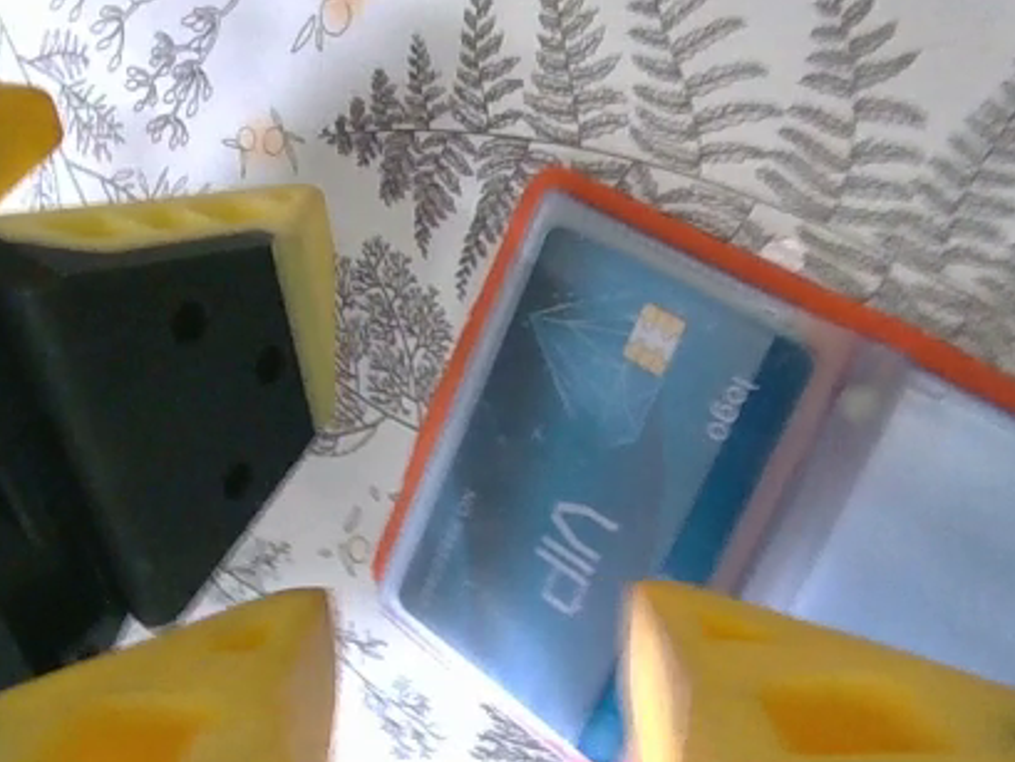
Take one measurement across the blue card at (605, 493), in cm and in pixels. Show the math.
Real size ≈ 5.4 cm
Edges: (468, 425), (721, 551)
Apparent size = sqrt((721 - 468)^2 + (551 - 425)^2) = 283 px
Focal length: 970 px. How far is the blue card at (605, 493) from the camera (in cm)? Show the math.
Depth = focal length * real size / apparent size = 970 * 5.4 / 283 = 18.5 cm
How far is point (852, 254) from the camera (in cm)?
16.4
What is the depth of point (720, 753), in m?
0.062
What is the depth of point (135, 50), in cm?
26.1
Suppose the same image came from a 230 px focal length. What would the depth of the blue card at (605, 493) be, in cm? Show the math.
Depth = focal length * real size / apparent size = 230 * 5.4 / 283 = 4.4 cm
